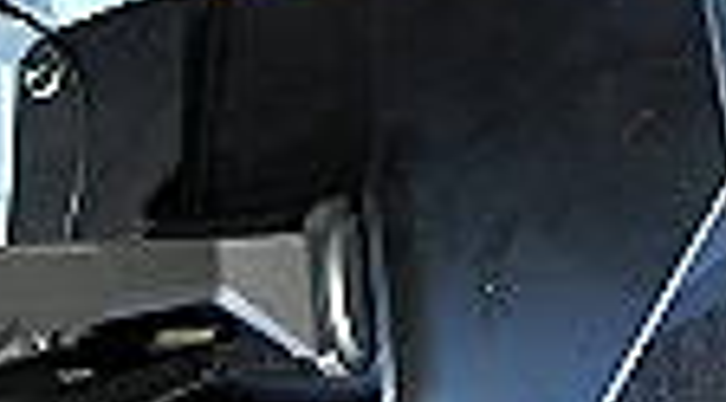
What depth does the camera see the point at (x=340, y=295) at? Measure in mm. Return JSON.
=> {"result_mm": 352}
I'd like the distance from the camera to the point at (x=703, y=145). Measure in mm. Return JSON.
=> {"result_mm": 370}
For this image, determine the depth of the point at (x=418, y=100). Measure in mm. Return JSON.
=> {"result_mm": 439}
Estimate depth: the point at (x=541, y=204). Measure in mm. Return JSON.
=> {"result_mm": 396}
